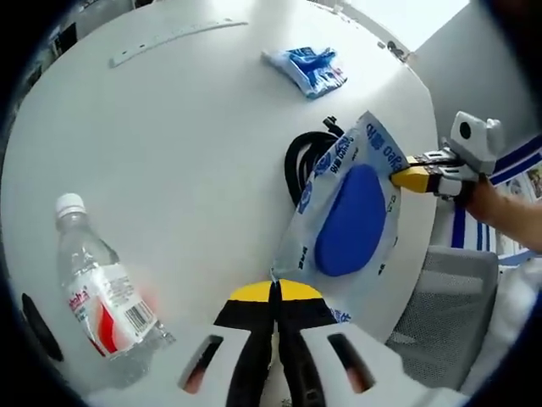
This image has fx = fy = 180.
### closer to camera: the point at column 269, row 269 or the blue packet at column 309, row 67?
point at column 269, row 269

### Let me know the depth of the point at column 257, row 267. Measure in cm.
13.4

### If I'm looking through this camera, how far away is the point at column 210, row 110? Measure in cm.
15.4

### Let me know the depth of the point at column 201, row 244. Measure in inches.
4.9

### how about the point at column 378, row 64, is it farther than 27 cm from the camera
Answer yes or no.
Yes.

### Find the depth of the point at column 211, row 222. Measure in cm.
13.1

